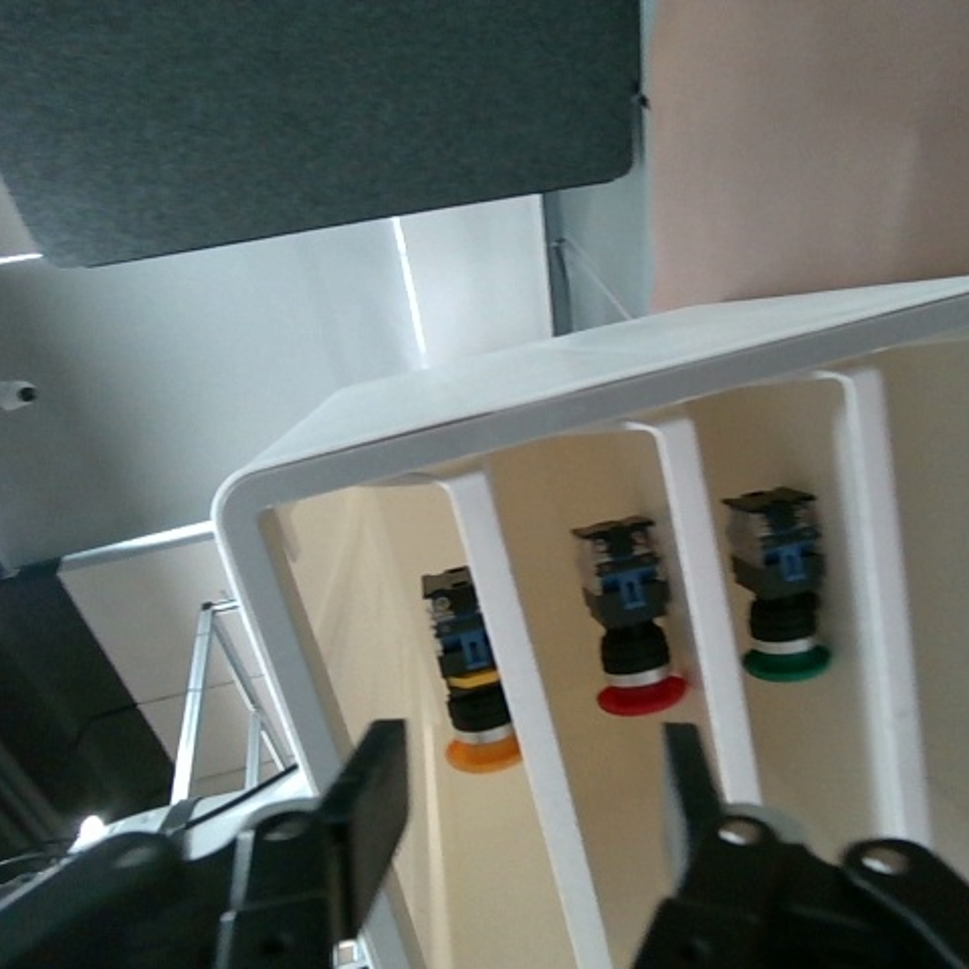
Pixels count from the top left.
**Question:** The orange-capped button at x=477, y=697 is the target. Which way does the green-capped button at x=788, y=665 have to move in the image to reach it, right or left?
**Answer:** Left.

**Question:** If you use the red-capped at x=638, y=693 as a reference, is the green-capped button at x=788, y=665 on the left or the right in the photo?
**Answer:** Right.

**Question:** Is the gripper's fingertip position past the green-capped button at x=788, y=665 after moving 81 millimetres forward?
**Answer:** Nope.

